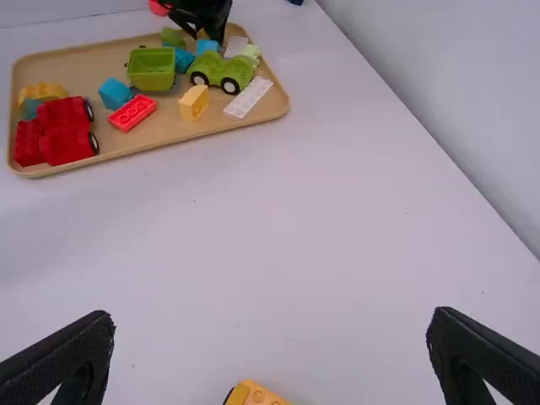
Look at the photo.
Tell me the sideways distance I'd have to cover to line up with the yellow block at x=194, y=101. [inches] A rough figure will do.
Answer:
4 inches left
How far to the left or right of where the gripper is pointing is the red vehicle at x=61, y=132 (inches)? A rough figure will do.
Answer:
10 inches left
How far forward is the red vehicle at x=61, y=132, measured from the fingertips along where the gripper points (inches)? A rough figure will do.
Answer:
About 13 inches
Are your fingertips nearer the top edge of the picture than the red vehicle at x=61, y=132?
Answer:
No
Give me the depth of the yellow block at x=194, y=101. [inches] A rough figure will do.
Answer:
About 18 inches
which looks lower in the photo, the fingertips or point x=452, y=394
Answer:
Point x=452, y=394
